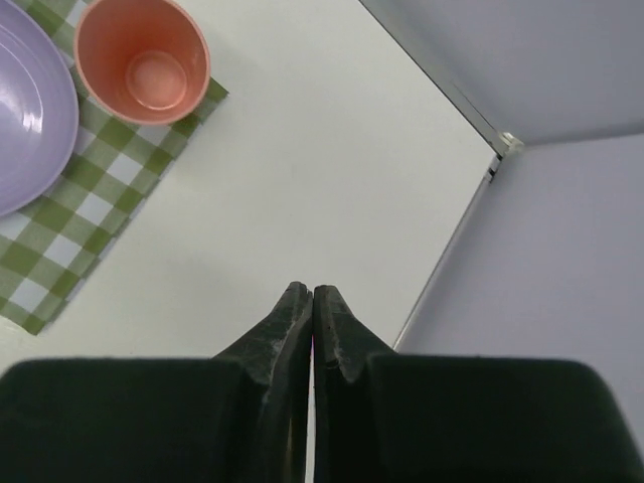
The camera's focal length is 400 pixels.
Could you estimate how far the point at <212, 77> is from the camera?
414 mm
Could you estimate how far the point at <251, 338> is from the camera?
88 mm
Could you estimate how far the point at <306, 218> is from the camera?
478 mm
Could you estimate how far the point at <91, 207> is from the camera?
376 mm
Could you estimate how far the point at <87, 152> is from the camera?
372 mm
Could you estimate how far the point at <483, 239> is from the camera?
601 mm
